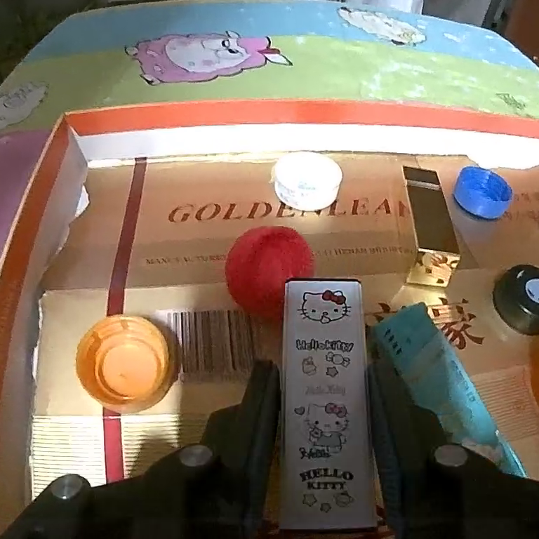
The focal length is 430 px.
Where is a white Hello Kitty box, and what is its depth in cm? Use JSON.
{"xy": [326, 403], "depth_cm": 11.4}
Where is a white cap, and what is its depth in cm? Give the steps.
Location: (307, 182)
Opposite edges: (272, 177), (340, 186)
Span in pixels = sqrt((340 - 272)^2 + (186 - 177)^2) = 69 px
Real span ≈ 3.0 cm
Distance = focal length * real span / span in pixels = 430 * 3.0 / 69 = 18.7 cm
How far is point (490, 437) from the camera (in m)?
0.120
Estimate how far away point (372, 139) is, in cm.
22.1
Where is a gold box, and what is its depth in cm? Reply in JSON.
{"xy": [427, 219], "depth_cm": 17.0}
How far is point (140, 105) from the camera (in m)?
0.180
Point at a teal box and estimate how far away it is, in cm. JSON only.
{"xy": [441, 374], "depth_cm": 13.2}
